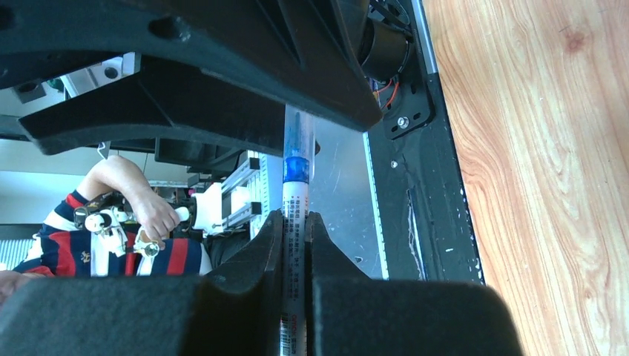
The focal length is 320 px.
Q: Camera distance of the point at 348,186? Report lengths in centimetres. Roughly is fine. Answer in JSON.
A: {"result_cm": 46}
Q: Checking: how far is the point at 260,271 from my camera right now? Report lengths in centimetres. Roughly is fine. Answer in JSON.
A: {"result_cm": 8}
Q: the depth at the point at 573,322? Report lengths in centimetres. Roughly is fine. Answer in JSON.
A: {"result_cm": 23}
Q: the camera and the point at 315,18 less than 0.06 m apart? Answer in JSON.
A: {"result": false}
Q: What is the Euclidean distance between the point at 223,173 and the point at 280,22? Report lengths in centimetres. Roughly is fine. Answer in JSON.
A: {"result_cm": 253}
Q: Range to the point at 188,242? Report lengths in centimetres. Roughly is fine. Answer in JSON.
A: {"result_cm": 102}
